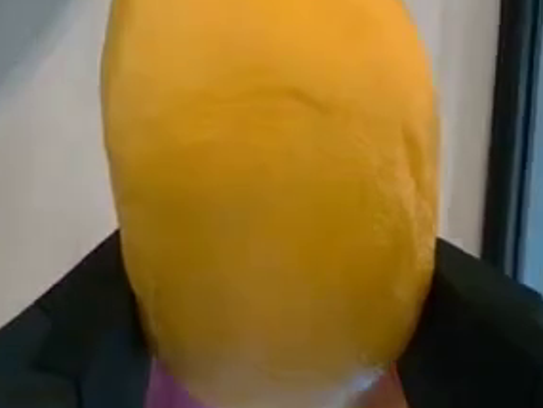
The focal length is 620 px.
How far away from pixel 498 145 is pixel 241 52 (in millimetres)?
401

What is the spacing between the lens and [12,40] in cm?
27.5

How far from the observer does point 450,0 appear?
418 mm

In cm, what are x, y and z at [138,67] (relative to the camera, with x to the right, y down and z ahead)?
(-1.6, -1.7, 7.2)

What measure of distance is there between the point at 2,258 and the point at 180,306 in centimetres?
23.5

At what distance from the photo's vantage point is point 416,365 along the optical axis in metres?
0.100

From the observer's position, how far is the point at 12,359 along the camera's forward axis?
2.58 inches

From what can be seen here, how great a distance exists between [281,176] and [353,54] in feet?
0.058

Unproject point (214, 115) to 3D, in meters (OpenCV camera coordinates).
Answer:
(-0.007, -0.011, 0.072)

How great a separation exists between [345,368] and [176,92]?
4.3 cm

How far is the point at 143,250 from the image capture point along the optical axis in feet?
0.248

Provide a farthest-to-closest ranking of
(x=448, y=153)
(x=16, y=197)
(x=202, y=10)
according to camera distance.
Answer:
(x=448, y=153)
(x=16, y=197)
(x=202, y=10)

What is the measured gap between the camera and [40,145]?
0.939ft

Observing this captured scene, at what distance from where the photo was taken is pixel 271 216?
0.074 m

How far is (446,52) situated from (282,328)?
0.377 meters

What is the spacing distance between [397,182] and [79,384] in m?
0.045

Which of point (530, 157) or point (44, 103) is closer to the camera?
point (44, 103)

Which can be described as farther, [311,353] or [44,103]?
[44,103]

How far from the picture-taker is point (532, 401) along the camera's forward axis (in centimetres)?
7.7

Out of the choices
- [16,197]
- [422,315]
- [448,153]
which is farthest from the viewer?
[448,153]

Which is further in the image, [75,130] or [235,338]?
[75,130]

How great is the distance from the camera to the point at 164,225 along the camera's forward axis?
2.87 inches

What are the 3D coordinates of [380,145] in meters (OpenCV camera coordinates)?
(0.013, -0.007, 0.078)
